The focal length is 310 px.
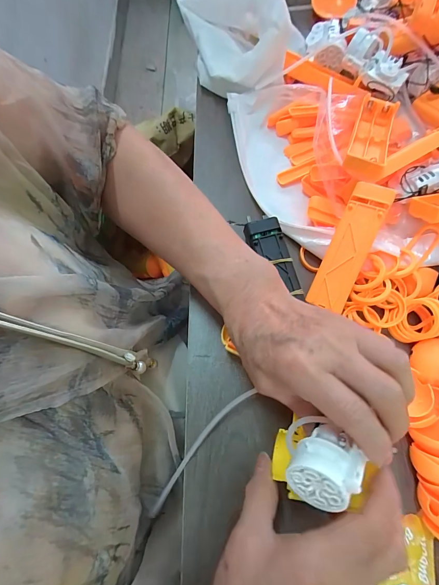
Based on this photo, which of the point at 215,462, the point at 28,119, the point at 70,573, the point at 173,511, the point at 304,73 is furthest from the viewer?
the point at 304,73

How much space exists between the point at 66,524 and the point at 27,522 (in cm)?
2.4

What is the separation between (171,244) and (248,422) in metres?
0.160

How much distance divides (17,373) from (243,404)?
170 millimetres

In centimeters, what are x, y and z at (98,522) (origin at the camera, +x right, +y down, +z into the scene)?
(-6.7, 13.0, 16.3)

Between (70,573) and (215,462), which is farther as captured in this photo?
(215,462)

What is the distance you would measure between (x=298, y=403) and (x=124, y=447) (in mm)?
124

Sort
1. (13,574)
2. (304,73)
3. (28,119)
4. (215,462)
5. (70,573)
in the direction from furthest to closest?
(304,73), (215,462), (28,119), (70,573), (13,574)

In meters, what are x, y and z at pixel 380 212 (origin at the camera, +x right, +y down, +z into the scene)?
(0.132, -0.063, 0.250)

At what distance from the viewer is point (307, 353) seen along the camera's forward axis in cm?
16.5

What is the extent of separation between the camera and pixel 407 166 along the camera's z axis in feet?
0.949

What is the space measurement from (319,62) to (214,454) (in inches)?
16.90

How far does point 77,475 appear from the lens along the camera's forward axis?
0.159 meters

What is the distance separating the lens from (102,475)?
0.166 metres

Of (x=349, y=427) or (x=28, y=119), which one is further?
(x=28, y=119)

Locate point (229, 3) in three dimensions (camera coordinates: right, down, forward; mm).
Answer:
(13, -314, 362)

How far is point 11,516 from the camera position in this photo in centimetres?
12.9

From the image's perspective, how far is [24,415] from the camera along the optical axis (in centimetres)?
14.2

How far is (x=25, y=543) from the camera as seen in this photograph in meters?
0.128

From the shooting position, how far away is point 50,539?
0.137 metres

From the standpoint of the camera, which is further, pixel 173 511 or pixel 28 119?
pixel 173 511

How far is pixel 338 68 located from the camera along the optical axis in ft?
1.203

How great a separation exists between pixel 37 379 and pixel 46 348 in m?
0.016
